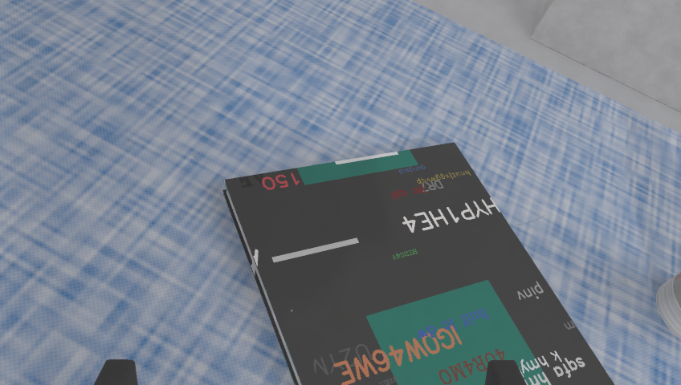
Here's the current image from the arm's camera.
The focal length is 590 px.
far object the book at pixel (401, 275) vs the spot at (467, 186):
The spot at (467, 186).
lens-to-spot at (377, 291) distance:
288 mm.
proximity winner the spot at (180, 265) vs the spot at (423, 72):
The spot at (180, 265).
